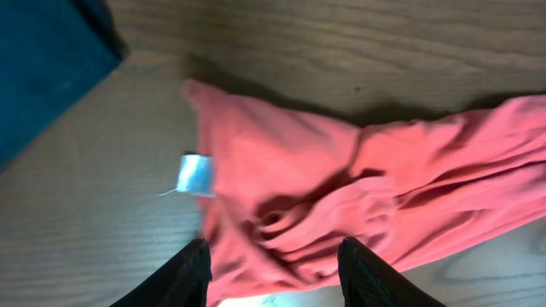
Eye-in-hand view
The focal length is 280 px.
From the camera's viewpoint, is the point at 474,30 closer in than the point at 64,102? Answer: no
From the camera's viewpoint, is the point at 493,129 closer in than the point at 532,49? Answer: yes
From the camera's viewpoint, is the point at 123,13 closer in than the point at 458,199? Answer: yes
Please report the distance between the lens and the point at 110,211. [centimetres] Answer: 22.8
